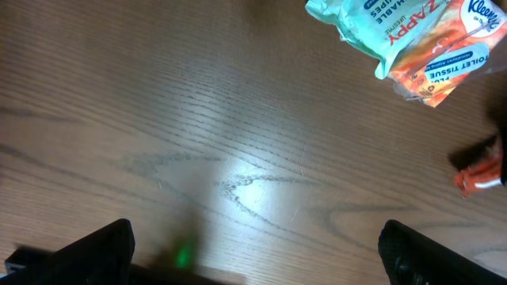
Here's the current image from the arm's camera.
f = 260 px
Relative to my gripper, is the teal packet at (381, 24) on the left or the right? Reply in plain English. Hmm, right.
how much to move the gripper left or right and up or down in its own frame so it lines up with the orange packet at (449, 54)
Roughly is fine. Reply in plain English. Move the gripper 14 cm right and 5 cm up.
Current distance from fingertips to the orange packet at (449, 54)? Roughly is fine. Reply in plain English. Around 19 cm to the orange packet at (449, 54).
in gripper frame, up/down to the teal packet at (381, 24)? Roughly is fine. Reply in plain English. Approximately 7 cm up.
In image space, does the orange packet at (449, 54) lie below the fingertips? No.
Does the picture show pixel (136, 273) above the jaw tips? No.
